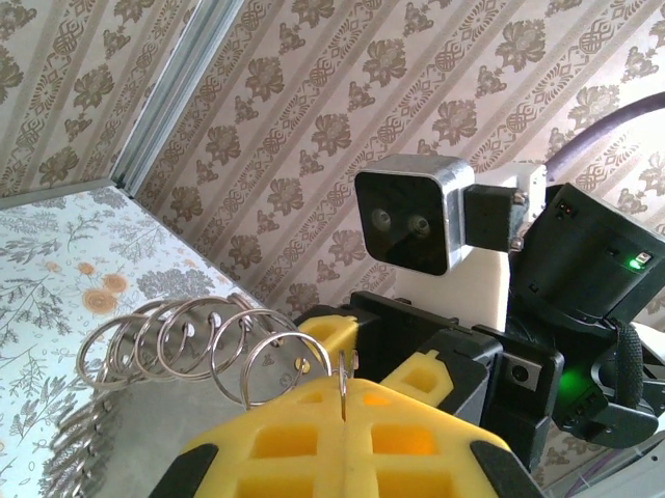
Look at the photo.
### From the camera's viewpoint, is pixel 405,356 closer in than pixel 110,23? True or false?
true

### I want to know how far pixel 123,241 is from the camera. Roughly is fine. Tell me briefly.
Around 601 millimetres.

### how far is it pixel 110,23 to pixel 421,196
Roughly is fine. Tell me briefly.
Straight line: 536 millimetres.

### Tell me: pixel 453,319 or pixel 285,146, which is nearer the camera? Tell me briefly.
Looks like pixel 453,319.

